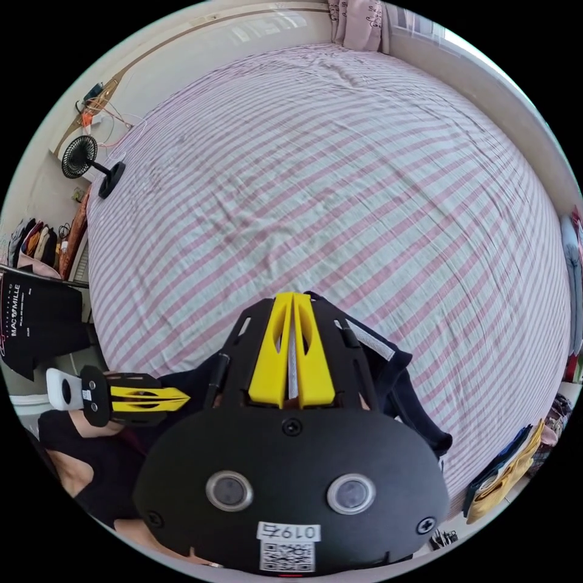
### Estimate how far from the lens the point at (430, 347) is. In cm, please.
22.1

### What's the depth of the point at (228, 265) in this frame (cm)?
30.2

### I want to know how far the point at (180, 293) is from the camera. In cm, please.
31.0

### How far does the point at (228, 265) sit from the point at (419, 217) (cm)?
37.7

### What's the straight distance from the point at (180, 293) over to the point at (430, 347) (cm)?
48.2

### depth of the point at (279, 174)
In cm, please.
30.2

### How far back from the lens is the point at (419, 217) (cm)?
25.0

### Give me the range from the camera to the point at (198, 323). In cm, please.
29.7

